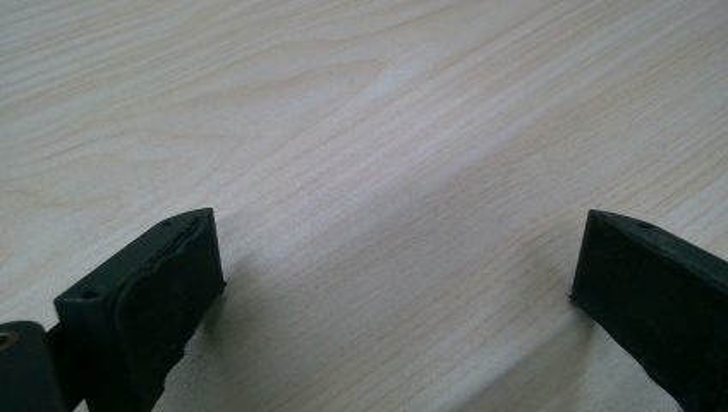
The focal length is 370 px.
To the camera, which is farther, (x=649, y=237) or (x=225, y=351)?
(x=225, y=351)

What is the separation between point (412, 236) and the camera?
105mm

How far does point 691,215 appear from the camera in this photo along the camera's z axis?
0.352 ft

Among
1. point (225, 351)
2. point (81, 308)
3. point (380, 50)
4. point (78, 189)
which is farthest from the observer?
point (380, 50)

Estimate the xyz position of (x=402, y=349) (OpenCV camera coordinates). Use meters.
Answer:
(0.010, 0.035, 0.091)

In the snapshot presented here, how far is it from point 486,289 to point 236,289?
0.217ft

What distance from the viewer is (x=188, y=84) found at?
0.13 metres

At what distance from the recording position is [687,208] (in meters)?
0.11

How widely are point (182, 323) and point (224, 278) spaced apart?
27 millimetres

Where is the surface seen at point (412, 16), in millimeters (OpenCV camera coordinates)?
(20, -75, 146)

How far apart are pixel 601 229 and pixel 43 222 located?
0.14 m

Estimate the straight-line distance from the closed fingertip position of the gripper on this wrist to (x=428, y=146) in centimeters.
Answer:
2.8

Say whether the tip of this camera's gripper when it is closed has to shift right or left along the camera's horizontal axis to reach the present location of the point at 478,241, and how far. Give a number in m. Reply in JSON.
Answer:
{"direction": "right", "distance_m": 0.022}

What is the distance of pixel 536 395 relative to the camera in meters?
0.09

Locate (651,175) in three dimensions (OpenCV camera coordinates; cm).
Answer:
(8.9, -0.9, 11.3)

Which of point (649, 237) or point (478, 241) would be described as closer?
point (649, 237)

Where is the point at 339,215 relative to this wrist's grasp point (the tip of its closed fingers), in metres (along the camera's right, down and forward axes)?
(-0.017, -0.004, -0.005)

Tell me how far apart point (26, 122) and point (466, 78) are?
0.15 meters

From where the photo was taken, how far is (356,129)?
12.1 centimetres

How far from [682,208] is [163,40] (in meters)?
0.18

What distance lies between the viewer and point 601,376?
8.8 centimetres

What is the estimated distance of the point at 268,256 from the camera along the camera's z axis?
0.10 meters

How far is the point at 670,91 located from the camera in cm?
12.9

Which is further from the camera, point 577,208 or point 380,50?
point 380,50

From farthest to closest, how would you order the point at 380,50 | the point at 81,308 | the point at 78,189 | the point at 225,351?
the point at 380,50
the point at 78,189
the point at 225,351
the point at 81,308

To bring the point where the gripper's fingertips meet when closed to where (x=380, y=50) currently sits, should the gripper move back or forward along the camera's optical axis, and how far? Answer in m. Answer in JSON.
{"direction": "forward", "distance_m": 0.025}

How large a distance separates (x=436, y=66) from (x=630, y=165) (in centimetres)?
7.1
